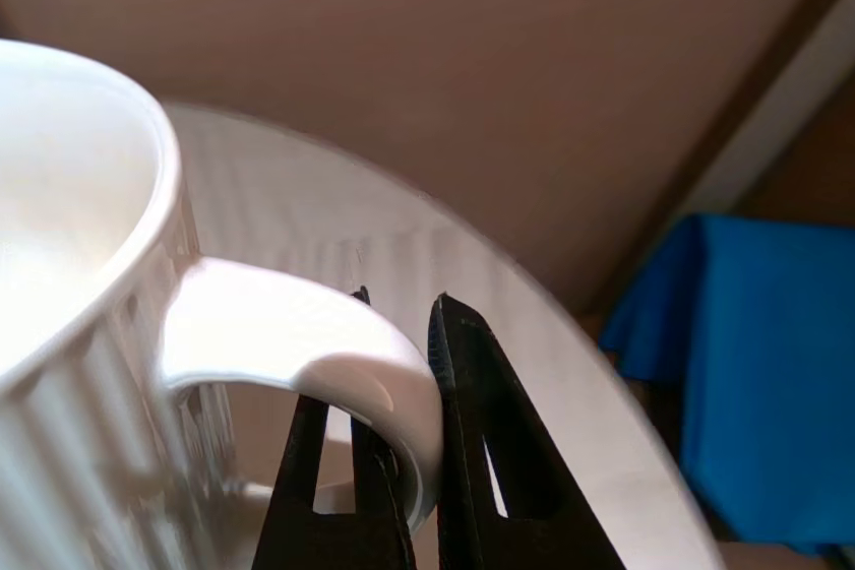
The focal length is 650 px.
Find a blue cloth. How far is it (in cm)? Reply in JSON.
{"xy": [841, 376], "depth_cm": 48.3}
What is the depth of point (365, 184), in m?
0.336
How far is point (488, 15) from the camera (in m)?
0.390
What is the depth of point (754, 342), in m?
0.470
